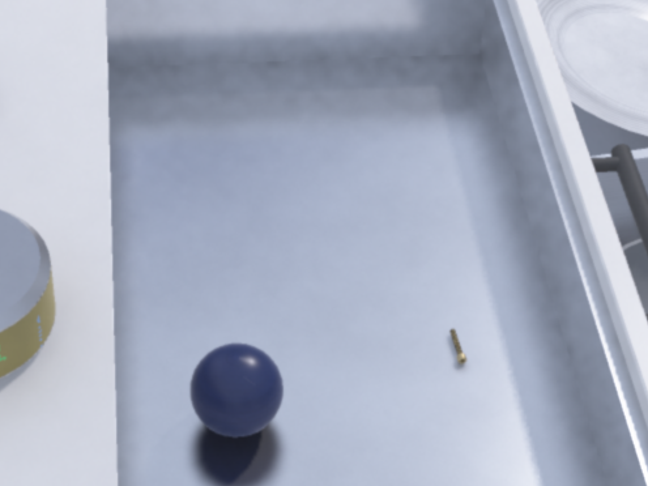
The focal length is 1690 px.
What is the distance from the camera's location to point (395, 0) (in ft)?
3.199

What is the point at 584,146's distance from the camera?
849mm

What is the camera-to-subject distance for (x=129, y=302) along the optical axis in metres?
0.846

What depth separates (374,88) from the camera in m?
0.980

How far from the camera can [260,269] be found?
34.08 inches

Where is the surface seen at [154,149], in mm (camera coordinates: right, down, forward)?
(-93, -52, 933)

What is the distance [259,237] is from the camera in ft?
2.899

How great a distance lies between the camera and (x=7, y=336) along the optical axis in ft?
2.237

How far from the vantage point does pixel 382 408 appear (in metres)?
0.799

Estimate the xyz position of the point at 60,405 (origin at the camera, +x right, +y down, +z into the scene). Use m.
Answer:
(-0.107, 0.066, 0.690)
